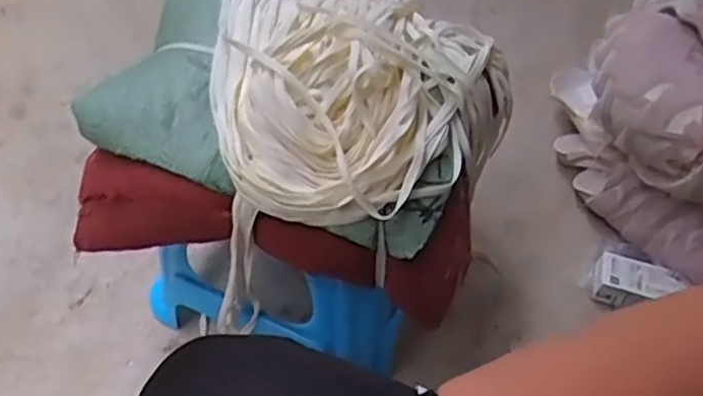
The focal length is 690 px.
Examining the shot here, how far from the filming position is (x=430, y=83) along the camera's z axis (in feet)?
2.115

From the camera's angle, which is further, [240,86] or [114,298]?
[114,298]

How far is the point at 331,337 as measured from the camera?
2.393 ft

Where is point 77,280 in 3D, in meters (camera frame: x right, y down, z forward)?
(-0.352, 0.107, 0.878)

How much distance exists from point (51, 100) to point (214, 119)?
583 millimetres

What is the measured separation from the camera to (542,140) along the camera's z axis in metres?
1.075

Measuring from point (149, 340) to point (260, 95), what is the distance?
0.409 m

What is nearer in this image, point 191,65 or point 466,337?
point 191,65

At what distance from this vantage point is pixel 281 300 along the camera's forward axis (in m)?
0.879

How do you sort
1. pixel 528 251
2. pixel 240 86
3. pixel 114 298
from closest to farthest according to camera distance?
pixel 240 86 → pixel 114 298 → pixel 528 251

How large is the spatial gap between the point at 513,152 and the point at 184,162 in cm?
60.2

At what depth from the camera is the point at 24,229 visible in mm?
915

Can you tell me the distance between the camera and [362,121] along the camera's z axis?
0.594m

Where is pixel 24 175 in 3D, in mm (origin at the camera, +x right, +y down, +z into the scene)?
(-467, -33, 974)

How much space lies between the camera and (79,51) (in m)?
1.125

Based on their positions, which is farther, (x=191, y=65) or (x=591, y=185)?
(x=591, y=185)

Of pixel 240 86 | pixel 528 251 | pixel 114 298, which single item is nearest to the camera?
pixel 240 86

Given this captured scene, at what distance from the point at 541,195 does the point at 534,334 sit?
0.222m

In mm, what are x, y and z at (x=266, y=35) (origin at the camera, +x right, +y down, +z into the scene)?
(-80, -154, 648)

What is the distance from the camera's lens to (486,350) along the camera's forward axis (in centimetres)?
91.2

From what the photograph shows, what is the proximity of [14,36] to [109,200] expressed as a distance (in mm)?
649

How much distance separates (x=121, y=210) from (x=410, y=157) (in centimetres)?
26.5

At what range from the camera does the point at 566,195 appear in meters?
1.064
